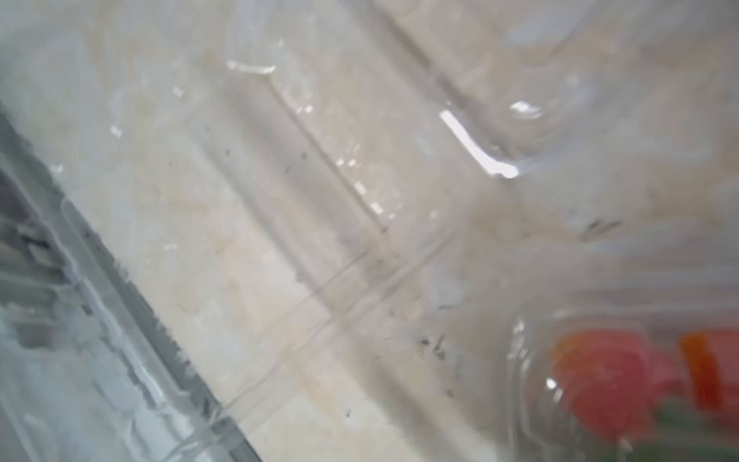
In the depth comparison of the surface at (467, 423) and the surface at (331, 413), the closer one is the surface at (467, 423).
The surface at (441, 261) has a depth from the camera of 103 millimeters.
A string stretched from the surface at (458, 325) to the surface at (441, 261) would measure 18 millimeters.
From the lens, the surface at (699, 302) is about 80 millimeters away.
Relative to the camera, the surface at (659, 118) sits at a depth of 81 millimeters.
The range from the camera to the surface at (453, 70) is 97 millimeters.
